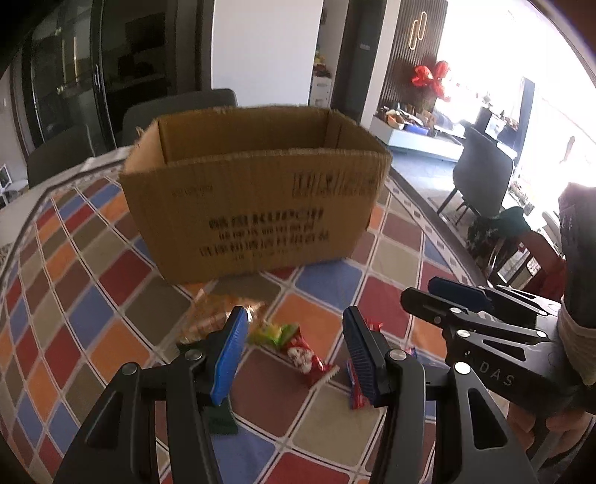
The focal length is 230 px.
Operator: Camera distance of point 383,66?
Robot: 1.71 meters.
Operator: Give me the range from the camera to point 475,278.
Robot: 0.30 meters.
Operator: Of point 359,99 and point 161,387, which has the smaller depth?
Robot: Point 161,387.
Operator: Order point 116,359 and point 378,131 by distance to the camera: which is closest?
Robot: Point 116,359.
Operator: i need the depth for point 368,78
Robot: 2.09 meters.
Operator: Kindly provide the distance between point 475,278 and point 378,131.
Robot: 2.33 meters.
